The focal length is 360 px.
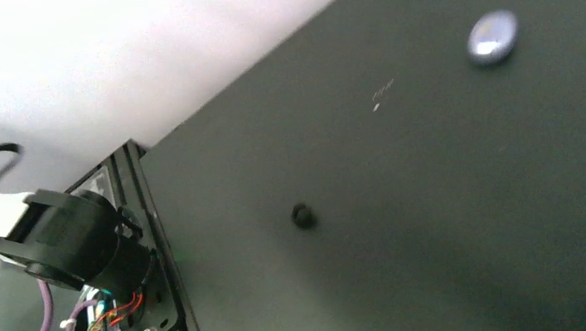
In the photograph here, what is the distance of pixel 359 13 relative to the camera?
57.6 cm

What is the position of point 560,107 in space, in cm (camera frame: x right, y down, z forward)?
(25.2, -5.4, 32.3)

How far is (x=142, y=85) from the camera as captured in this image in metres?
0.633

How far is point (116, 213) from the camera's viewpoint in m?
0.375

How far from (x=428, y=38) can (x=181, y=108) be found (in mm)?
449

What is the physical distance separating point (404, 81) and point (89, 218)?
1.232 ft

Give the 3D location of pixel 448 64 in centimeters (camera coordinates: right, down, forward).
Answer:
(18.7, -12.1, 42.0)

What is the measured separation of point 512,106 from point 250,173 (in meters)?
0.308

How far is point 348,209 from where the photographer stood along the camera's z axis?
0.367 meters

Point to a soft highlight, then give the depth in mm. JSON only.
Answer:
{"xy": [492, 36], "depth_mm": 384}

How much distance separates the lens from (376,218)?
34.5 cm

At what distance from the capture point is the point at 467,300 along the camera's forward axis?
10.54 inches

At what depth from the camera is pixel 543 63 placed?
361 mm

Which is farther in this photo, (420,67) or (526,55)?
(420,67)

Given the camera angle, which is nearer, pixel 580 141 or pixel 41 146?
pixel 580 141

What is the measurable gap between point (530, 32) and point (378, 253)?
30.7 centimetres

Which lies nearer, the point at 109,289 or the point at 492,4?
the point at 109,289

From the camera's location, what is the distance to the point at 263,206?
423 millimetres
